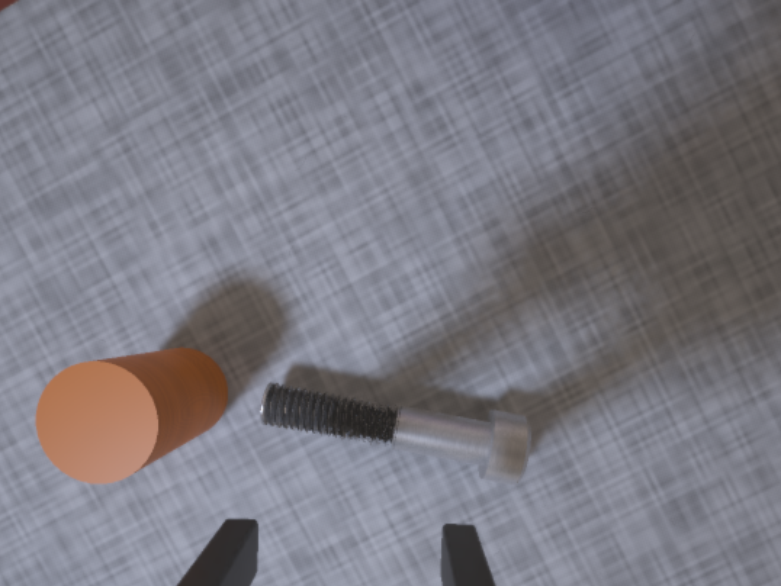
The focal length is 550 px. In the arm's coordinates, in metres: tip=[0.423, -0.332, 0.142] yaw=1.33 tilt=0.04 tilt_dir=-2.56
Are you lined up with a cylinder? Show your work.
Cylinder: pixel (128, 411)
Spot straight below the gripper: (368, 478)
Error right in the image ≈ -0.063 m
Error up in the image ≈ 0.034 m
Image right, in the arm's axes = (cos(yaw), sin(yaw)) = (cos(1.33), sin(1.33)) = (0.238, 0.971)
Image up, in the arm's axes = (-sin(yaw), cos(yaw)) = (-0.971, 0.238)
Move = error right × image right + error up × image up = -0.063 × (0.238, 0.971) + 0.034 × (-0.971, 0.238) = (-0.048, -0.053) m
Target = tip + move = (0.423, -0.332) + (-0.048, -0.053) = (0.375, -0.385) m
Distance to move = √((-0.048)² + (-0.053)²) = 0.072 m
Lined up (within 0.02 m)? 0.072 ≥ 0.02, so no
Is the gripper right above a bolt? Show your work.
Bolt: pixel (407, 430)
Spot straight below the gripper: (368, 478)
Error right in the image ≈ 0.014 m
Error up in the image ≈ 0.023 m
Image right, in the arm's axes = (cos(yaw), sin(yaw)) = (cos(1.33), sin(1.33)) = (0.238, 0.971)
Image up, in the arm's axes = (-sin(yaw), cos(yaw)) = (-0.971, 0.238)
Move = error right × image right + error up × image up = 0.014 × (0.238, 0.971) + 0.023 × (-0.971, 0.238) = (-0.019, 0.019) m
Target = tip + move = (0.423, -0.332) + (-0.019, 0.019) = (0.404, -0.313) m
Distance to move = √((-0.019)² + 0.019²) = 0.027 m
Lined up (within 0.02 m)? 0.027 ≥ 0.02, so no
